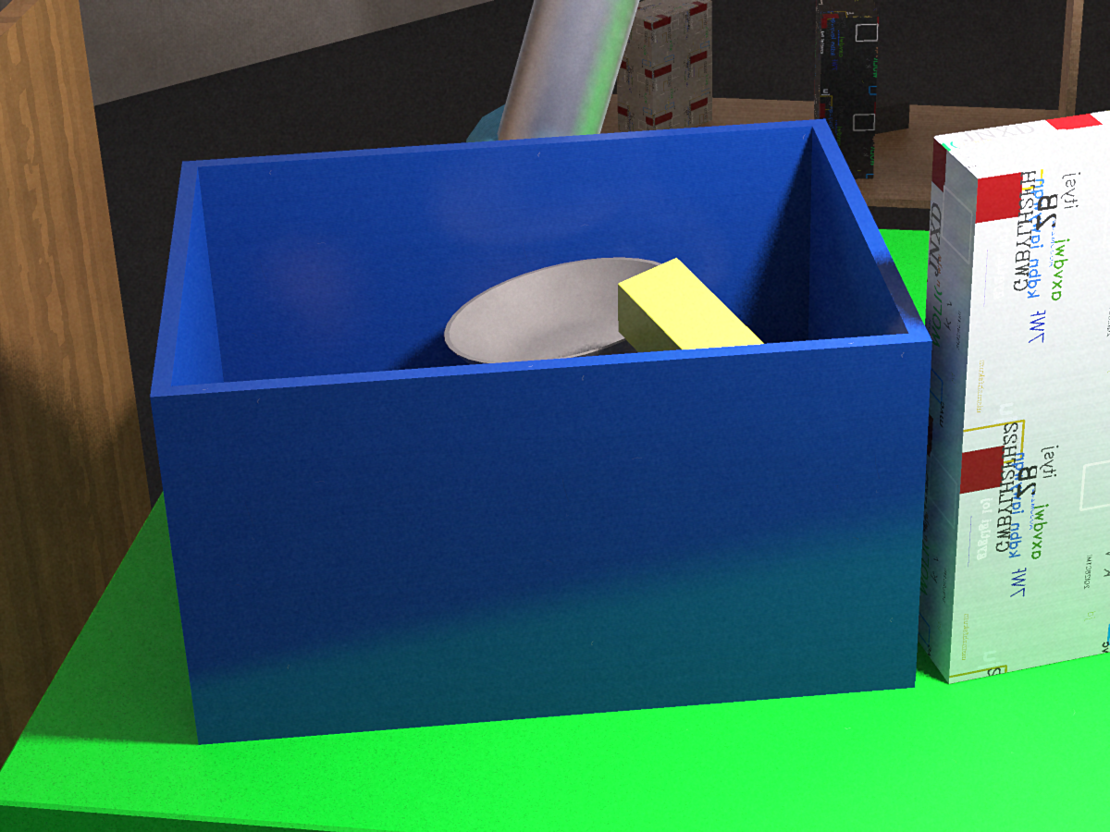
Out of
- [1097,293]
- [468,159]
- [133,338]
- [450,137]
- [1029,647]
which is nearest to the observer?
[1097,293]

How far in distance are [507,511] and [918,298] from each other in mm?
592

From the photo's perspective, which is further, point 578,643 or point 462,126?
point 462,126

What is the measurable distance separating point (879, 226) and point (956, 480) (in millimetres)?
2057

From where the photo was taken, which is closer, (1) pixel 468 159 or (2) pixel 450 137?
(1) pixel 468 159

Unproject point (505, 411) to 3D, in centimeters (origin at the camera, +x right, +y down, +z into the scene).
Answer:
(-2.5, -0.2, 120.7)

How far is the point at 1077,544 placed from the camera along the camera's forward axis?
129.4cm

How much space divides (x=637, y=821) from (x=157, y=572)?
1.252 feet

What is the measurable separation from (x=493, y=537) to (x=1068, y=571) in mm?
323

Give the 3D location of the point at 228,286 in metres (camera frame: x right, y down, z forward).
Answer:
(-0.206, -0.082, 1.479)

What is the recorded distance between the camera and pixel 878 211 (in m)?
3.320

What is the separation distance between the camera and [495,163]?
57.22 inches

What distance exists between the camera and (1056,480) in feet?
4.162

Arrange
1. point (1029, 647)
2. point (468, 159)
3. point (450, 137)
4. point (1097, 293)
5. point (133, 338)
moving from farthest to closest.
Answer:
point (450, 137) > point (133, 338) > point (468, 159) > point (1029, 647) > point (1097, 293)

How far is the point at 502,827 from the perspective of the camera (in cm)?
122.4

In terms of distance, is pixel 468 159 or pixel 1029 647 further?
pixel 468 159

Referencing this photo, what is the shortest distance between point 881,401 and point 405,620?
0.918ft

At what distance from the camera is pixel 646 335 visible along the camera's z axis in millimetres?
1317

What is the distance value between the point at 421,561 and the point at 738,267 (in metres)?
0.361

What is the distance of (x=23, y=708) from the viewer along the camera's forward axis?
1.823 meters

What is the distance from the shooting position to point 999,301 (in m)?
1.203

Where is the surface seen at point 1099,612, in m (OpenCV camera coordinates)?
(0.306, 0.111, 1.322)

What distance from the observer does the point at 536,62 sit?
1557 millimetres
